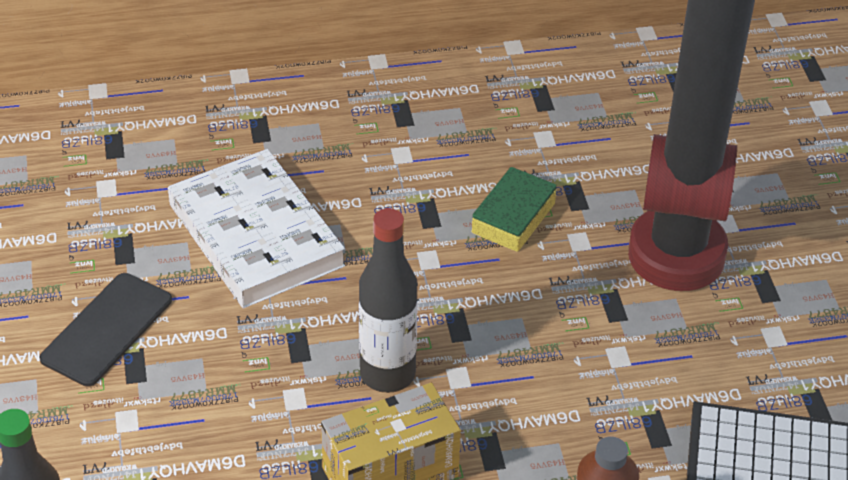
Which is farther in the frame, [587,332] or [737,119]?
[737,119]

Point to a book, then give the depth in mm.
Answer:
(256, 228), 2043 mm

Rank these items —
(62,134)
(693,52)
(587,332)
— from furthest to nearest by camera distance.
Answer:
(62,134) > (587,332) > (693,52)

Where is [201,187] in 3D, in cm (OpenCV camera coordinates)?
(-25.7, -6.1, 208.8)

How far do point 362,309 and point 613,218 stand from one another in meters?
0.396

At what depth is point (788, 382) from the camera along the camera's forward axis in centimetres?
193.8

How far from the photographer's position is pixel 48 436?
6.133 ft

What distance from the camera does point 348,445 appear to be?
1770 mm

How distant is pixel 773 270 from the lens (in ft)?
6.733

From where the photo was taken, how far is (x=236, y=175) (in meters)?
2.103

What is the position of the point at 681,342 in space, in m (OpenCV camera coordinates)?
(0.281, 0.112, 1.974)

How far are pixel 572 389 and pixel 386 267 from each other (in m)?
0.267

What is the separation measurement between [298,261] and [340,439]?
0.295 m

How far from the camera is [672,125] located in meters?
1.886

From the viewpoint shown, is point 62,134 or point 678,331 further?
point 62,134

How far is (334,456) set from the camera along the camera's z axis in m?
1.784

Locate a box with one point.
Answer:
(393, 439)

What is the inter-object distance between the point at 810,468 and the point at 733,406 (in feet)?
0.349

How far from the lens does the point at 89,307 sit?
198.4cm
